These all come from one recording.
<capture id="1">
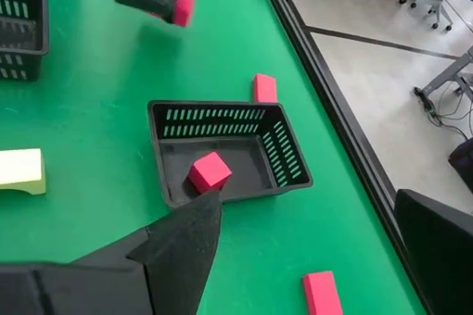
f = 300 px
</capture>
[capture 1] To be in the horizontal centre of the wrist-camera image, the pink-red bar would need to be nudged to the left.
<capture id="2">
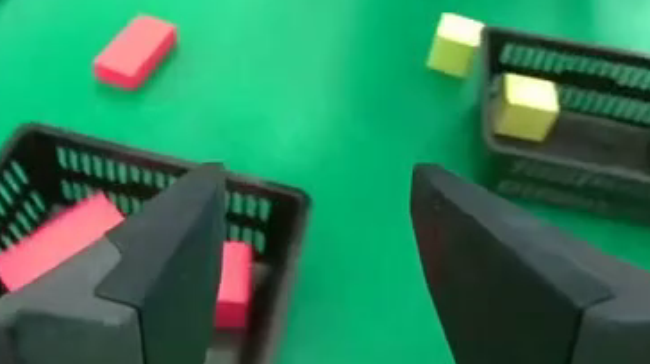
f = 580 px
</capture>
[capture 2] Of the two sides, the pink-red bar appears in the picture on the left.
